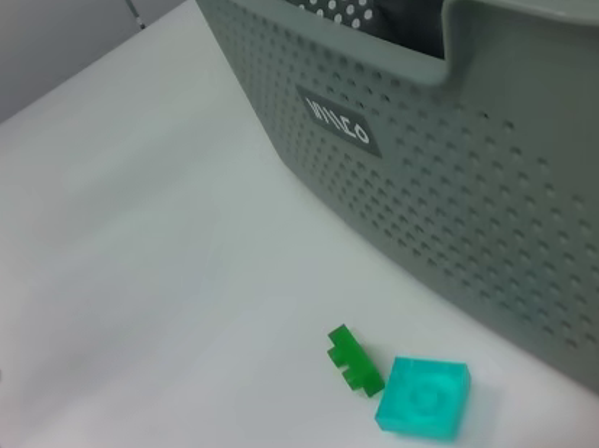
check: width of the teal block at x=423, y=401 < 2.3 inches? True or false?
true

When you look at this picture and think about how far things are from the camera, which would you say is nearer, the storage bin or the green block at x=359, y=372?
The nearer to the camera, of the storage bin and the green block at x=359, y=372, is the storage bin.

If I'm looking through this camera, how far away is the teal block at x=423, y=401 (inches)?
The camera's distance to the teal block at x=423, y=401 comes out to 14.3 inches.

